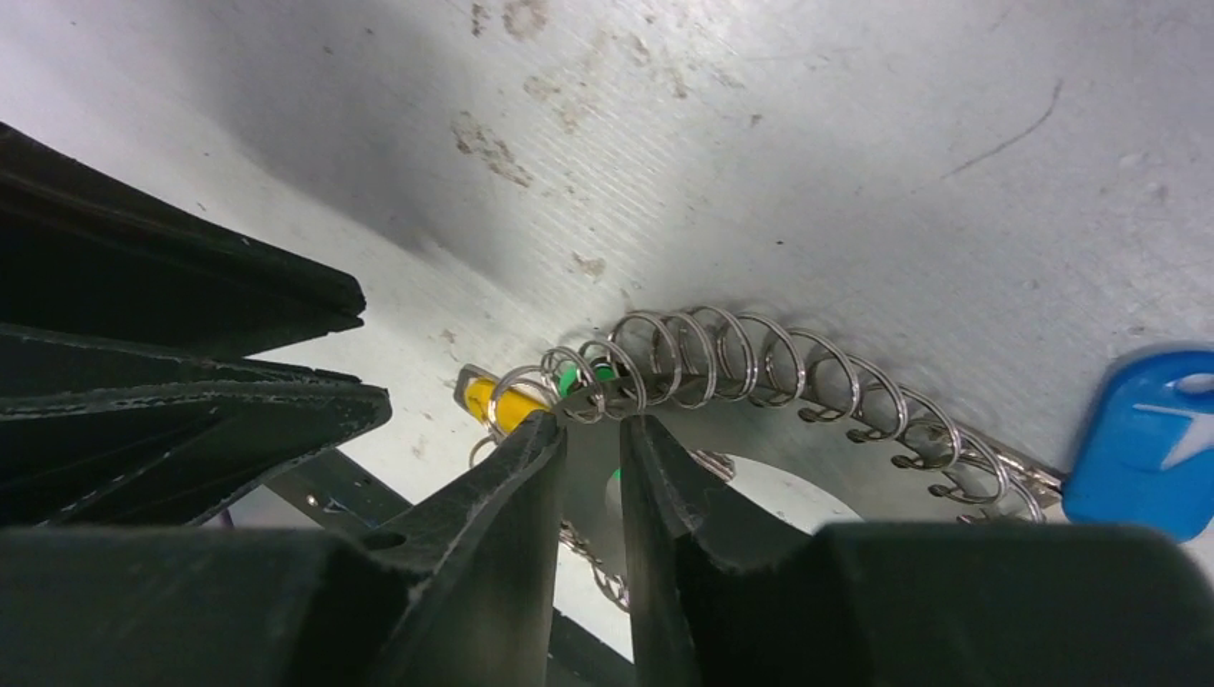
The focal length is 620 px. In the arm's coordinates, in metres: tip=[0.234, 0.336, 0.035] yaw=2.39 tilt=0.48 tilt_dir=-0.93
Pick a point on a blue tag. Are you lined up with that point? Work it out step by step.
Blue tag: pixel (1140, 483)
Where the gripper would land: (624, 366)
Error right in the image ≈ 0.107 m
Error up in the image ≈ 0.019 m, ignoring height (the point only appears below the landing spot because of the viewpoint)
Image right, in the arm's axes = (cos(yaw), sin(yaw)) = (cos(2.39), sin(2.39)) = (-0.731, 0.683)
Image up, in the arm's axes = (-sin(yaw), cos(yaw)) = (-0.683, -0.731)
Move = error right × image right + error up × image up = 0.107 × (-0.731, 0.683) + 0.019 × (-0.683, -0.731) = (-0.091, 0.059) m
New position = tip + move = (0.234, 0.336) + (-0.091, 0.059) = (0.143, 0.395) m
Distance to move = √((-0.091)² + 0.059²) = 0.108 m
Lined up (within 0.02 m)? 0.108 ≥ 0.02, so no
